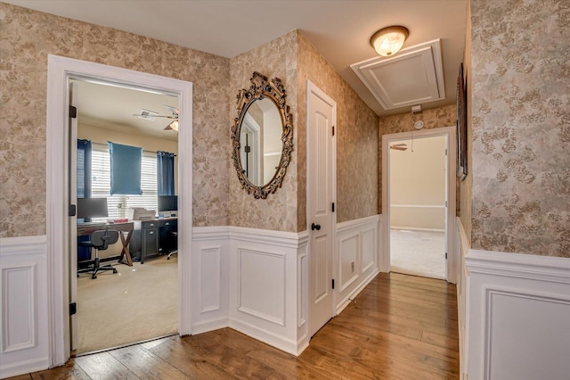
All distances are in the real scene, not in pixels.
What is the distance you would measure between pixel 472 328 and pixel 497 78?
1.24m

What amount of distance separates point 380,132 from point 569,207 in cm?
329

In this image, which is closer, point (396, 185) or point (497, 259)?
point (497, 259)

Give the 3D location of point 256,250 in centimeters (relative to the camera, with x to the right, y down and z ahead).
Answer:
(-26, 53, 227)

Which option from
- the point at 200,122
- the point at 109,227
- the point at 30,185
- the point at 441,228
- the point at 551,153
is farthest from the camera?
the point at 441,228

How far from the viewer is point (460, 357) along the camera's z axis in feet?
6.17

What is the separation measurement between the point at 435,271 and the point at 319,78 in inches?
141

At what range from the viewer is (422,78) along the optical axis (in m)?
2.74

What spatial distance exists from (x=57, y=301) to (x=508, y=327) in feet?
9.16

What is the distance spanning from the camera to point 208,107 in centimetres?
240

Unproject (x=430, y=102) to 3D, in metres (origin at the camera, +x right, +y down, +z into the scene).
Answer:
(1.94, -1.17, 3.43)

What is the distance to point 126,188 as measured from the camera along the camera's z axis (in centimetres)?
512

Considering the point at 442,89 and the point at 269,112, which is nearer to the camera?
the point at 269,112

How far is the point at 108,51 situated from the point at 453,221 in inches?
174

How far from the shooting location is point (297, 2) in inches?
67.8

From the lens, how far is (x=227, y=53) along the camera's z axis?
7.84 feet

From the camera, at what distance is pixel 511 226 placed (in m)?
1.22

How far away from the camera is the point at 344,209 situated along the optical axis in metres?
2.93

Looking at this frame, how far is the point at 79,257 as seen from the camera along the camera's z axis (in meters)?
4.49

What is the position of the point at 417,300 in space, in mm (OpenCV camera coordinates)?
(1564, 1300, 3045)

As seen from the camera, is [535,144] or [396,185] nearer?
[535,144]

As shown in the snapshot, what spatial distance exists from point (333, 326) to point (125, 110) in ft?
14.0

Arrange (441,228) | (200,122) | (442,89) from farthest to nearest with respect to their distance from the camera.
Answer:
1. (441,228)
2. (442,89)
3. (200,122)
